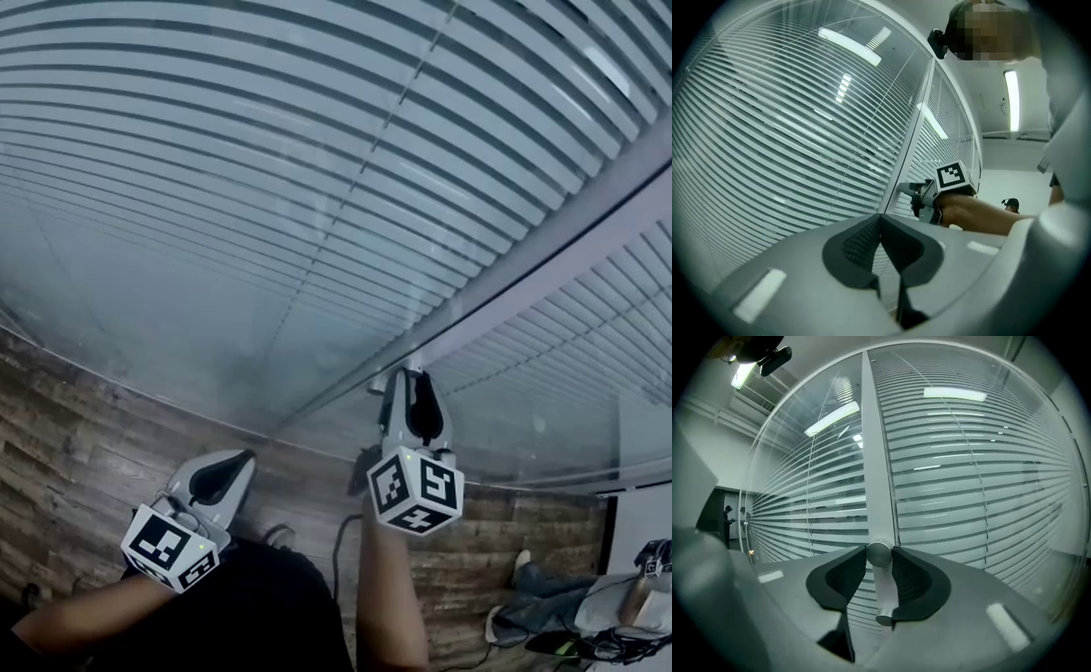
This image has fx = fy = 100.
<question>Which has the lower depth value, the round metal knob at pixel 878,553 or the point at 913,507?</question>
<answer>the round metal knob at pixel 878,553</answer>
<question>Check: the point at 895,550 nearer than 20 centimetres to camera?</question>
<answer>yes</answer>
<question>how far away is the pale mullion at pixel 876,467 from the camera in this shot
In cm, please. Roughly is fine. Write numbers in words.</question>
<answer>thirteen centimetres</answer>
<question>the depth at the point at 917,546? In cm, please. Roughly is fine. Write numbers in words.</question>
<answer>thirteen centimetres</answer>
<question>What distance separates the point at 907,454 from the camera? In cm, please. Roughly is fine. Write numbers in words.</question>
<answer>fourteen centimetres</answer>
<question>How far off is the point at 919,566 from whoever took this picture? In cm, please. Roughly is fine. Write numbers in words.</question>
<answer>seven centimetres</answer>
<question>What distance separates the pale mullion at pixel 876,467 from the round metal knob at pixel 878,553? In cm, please. Roughly is fine. Write numbers in words.</question>
<answer>eleven centimetres</answer>
<question>From the camera's viewpoint, is the point at 822,496 closer in than the point at 908,550?</question>
<answer>no</answer>
